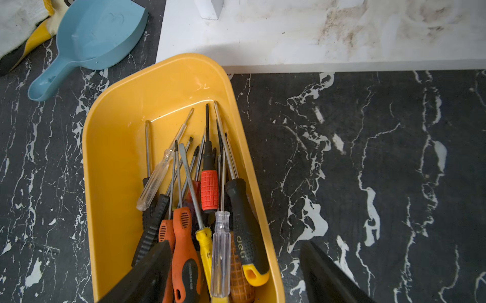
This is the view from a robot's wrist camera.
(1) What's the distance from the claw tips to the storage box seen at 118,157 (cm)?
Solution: 18.8
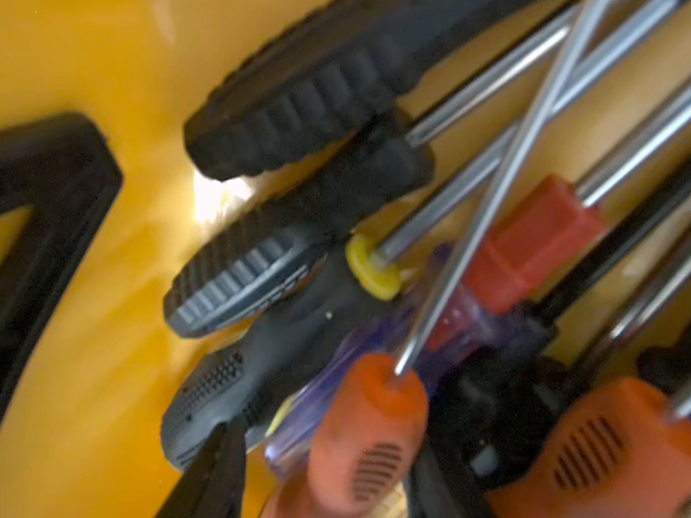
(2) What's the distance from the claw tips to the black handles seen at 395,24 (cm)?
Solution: 8.1
